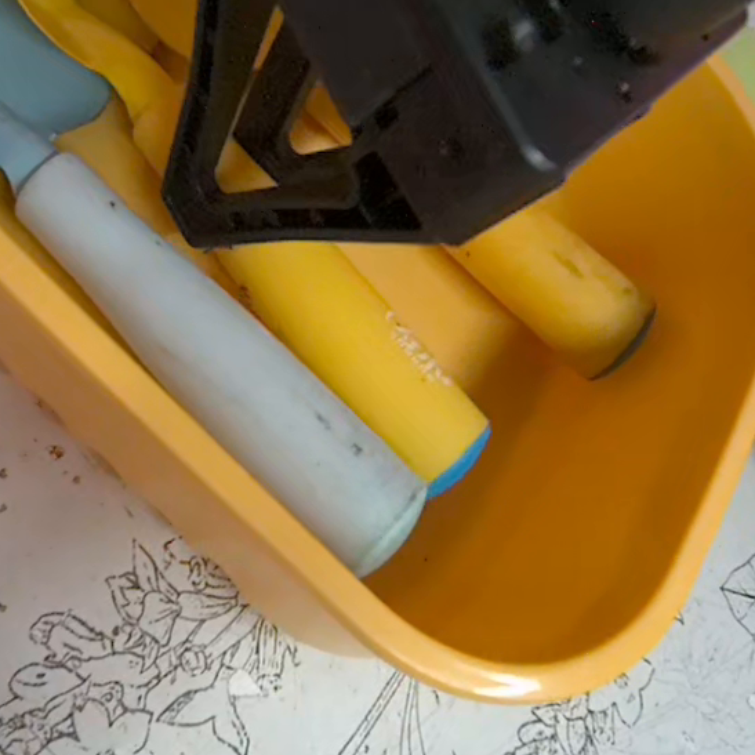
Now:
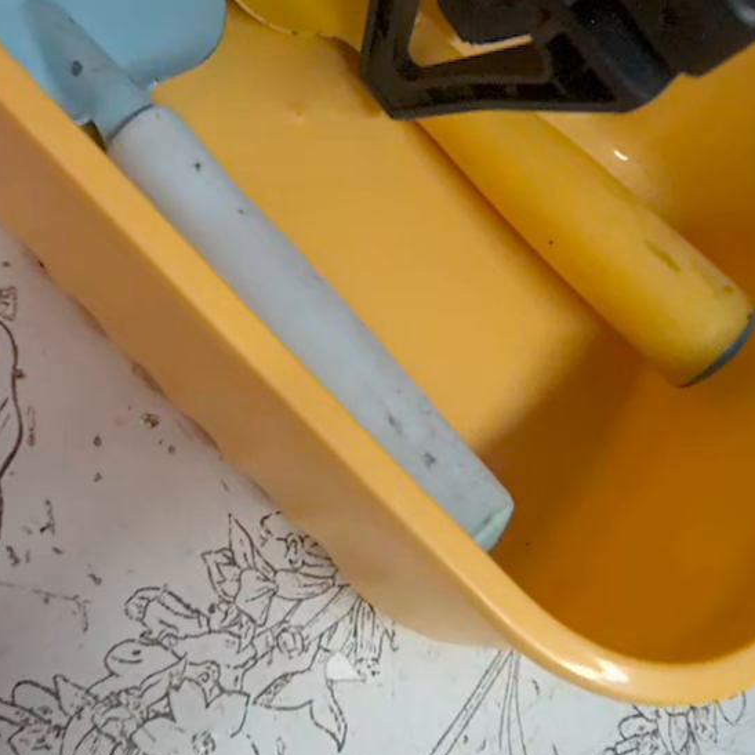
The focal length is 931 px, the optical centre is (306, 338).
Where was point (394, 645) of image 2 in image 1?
[295, 660]
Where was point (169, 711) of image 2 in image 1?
[72, 731]
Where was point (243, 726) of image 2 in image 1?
[146, 743]
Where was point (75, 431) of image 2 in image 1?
out of view
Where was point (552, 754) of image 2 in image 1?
out of view
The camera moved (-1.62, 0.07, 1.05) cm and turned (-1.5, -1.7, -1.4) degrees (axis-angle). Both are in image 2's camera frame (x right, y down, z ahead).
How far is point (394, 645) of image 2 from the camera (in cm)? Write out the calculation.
Match in image 1: (295, 660)
Lens distortion: small, but non-square pixels can throw off triangulation
Estimated depth ≈ 19.4 cm
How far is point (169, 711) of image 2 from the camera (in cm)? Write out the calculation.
Match in image 1: (72, 731)
Lens distortion: small, but non-square pixels can throw off triangulation
Estimated depth ≈ 17.3 cm
